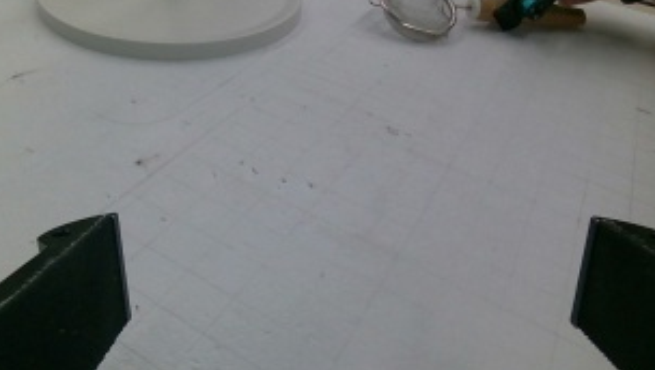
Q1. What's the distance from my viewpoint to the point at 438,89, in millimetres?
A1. About 341 mm from the camera.

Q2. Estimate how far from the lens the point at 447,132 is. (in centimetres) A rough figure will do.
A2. 30 cm or so.

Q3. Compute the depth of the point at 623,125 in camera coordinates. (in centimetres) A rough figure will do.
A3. It's about 34 cm away.

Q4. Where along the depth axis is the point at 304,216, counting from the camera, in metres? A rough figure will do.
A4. The point at 304,216 sits about 0.23 m away.

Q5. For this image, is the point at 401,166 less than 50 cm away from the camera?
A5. yes

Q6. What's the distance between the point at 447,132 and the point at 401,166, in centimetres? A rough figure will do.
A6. ~5 cm

